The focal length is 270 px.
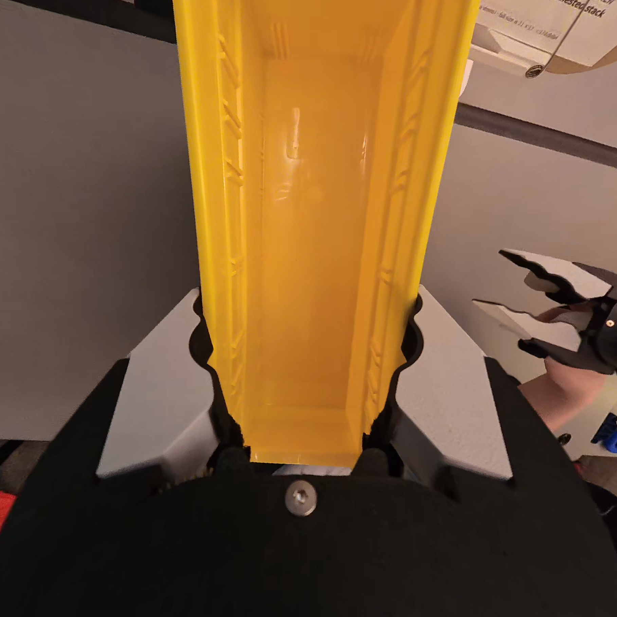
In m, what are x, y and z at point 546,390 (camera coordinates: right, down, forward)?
(0.315, 0.109, 0.362)

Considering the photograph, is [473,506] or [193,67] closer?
[473,506]

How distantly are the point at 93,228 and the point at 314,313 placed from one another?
33.0 centimetres

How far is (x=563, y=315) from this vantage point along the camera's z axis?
0.30 m

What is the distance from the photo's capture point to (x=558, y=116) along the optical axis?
14.95 inches

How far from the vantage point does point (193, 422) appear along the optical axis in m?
0.07

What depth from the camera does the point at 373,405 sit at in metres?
0.18

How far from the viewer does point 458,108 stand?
0.36m

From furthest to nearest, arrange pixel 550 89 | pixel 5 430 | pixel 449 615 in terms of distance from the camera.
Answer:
pixel 5 430 > pixel 550 89 > pixel 449 615

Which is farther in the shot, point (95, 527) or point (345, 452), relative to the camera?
point (345, 452)

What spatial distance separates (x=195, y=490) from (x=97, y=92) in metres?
0.44

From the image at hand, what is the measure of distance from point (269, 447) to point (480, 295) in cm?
42.8

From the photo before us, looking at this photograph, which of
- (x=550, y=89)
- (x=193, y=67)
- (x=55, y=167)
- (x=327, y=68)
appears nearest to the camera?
(x=193, y=67)

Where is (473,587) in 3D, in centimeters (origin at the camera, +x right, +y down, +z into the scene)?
(2.4, 4.1, 4.0)

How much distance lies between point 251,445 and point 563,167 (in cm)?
56.0

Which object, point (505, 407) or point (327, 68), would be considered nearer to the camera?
point (505, 407)

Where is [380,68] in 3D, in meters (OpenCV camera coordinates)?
(0.046, -0.154, 0.175)

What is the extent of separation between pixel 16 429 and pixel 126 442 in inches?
23.14

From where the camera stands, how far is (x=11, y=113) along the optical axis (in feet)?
1.01

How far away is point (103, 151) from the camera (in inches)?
12.97

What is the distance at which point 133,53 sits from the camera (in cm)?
30.3

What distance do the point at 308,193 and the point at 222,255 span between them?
93mm

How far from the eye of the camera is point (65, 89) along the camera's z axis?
1.003 feet
